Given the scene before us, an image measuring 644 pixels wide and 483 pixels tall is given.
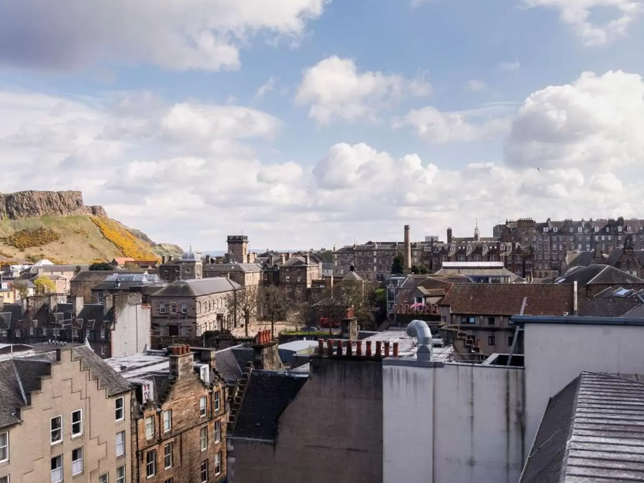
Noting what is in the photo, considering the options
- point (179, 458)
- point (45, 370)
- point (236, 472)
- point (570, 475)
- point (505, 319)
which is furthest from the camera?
point (505, 319)

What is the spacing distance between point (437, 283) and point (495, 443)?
6046cm

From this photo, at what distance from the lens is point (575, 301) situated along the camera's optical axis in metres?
47.5

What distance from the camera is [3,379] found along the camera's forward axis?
78.1ft

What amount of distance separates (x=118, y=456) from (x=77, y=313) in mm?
37582

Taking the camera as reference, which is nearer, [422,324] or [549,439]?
[549,439]

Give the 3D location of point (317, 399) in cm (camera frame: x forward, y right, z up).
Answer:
(1927, -10, -512)

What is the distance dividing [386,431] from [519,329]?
610 centimetres

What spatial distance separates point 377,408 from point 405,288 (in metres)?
58.5

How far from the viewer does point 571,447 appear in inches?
369

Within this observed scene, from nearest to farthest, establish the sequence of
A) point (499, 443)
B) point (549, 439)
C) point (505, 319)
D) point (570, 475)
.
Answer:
1. point (570, 475)
2. point (549, 439)
3. point (499, 443)
4. point (505, 319)

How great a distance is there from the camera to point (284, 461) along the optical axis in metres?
19.6

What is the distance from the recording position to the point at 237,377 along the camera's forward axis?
36.9 meters

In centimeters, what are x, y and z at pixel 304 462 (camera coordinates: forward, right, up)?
(1933, -53, -720)

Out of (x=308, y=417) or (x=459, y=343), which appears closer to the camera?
(x=308, y=417)

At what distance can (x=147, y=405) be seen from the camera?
29.0m

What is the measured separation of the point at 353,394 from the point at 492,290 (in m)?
35.2

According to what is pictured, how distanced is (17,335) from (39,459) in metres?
48.9

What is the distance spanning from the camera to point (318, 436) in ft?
63.0

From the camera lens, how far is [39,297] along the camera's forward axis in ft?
235

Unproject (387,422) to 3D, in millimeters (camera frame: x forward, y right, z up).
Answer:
(17705, 1989, -5424)

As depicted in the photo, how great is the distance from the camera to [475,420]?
16.9 metres

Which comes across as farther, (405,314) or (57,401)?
(405,314)
